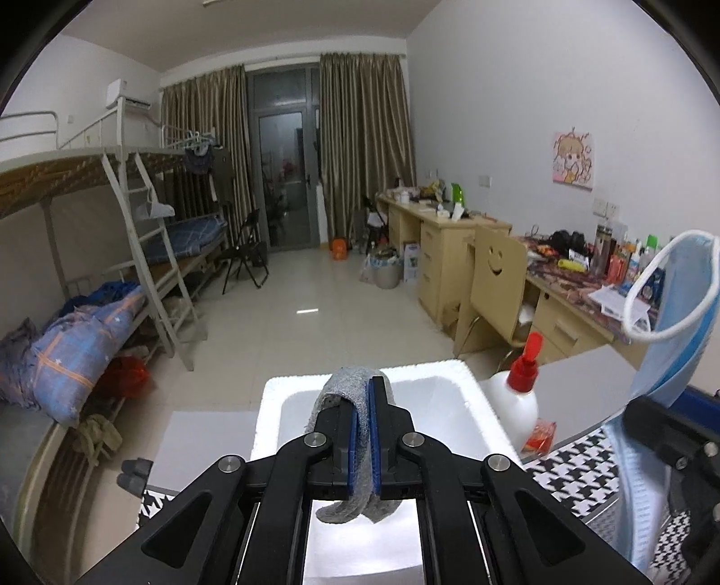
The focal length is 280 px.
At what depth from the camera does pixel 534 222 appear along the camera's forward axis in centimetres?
142.2

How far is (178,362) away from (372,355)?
4.463 ft

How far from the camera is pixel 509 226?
1655 millimetres

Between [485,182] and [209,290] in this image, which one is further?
[209,290]

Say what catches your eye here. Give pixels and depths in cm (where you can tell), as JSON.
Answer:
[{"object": "red cap", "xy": [523, 374], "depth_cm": 20.8}, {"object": "mask", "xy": [676, 360]}, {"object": "red packet", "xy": [541, 434], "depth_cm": 29.0}, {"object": "white foam box", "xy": [451, 374], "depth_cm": 22.3}, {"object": "grey sock", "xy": [349, 383], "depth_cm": 11.3}]

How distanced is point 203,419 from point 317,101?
380.4 cm

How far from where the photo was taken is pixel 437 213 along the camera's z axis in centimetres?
181.3

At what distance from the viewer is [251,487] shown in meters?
0.061

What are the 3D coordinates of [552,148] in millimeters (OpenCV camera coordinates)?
(1073, -931, 1076)

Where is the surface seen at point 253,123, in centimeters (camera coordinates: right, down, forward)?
(-141.6, -246.3, 277.2)

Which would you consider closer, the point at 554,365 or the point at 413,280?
the point at 554,365

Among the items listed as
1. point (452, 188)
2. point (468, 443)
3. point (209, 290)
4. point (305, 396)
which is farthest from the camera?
point (209, 290)

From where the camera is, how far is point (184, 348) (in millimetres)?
1769

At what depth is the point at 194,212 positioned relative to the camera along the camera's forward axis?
3.012 m

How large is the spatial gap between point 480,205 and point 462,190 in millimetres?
345

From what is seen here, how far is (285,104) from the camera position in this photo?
2.755 metres

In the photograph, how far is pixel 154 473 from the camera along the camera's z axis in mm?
262

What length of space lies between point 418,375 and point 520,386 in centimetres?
9.5
